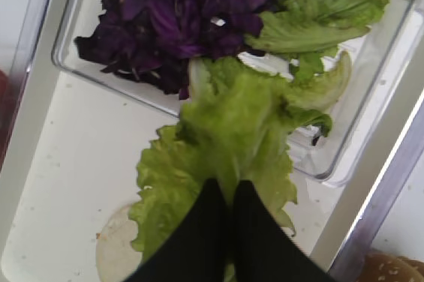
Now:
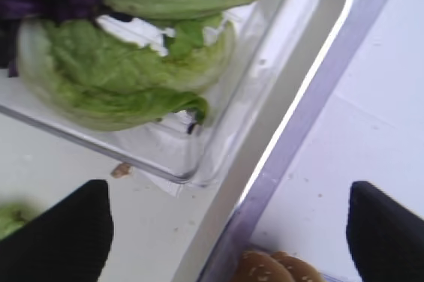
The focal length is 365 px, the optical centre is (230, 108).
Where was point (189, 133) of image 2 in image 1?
[313, 144]
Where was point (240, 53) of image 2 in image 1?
[355, 76]
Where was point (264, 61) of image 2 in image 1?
[384, 81]
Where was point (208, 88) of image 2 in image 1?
[330, 107]
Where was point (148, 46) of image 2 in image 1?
[278, 74]
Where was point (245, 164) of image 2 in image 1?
[364, 175]
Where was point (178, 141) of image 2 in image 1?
[305, 151]
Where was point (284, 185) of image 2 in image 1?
[403, 195]
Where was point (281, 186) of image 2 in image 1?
[400, 196]
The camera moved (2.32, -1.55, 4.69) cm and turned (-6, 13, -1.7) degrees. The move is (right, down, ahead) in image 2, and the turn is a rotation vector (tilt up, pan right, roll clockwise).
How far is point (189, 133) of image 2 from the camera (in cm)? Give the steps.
In image 1: (313, 144)
Lens distortion: small
With the camera's turn undone = (313, 144) rotated by (6, -13, 1.7) degrees = (228, 106)
Parallax in x = 228 - 189 = 39 px
Pixels from centre = 228 - 230 = -2 px
Depth = (focal length × move right - pixels from centre × move ahead) / parallax = (365 × 2.32 - (-2) × 4.69) / 39 = (846.8 - (-9.38)) / 39 = 856.18 / 39 = 22.0 cm
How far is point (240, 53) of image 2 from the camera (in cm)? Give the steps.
In image 1: (355, 76)
Lens distortion: small
With the camera's turn undone = (355, 76) rotated by (6, -13, 1.7) degrees = (270, 42)
Parallax in x = 270 - 240 = 30 px
Pixels from centre = 270 - 230 = 40 px
Depth = (focal length × move right - pixels from centre × move ahead) / parallax = (365 × 2.32 - 40 × 4.69) / 30 = (846.8 - 187.6) / 30 = 659.2 / 30 = 22.0 cm
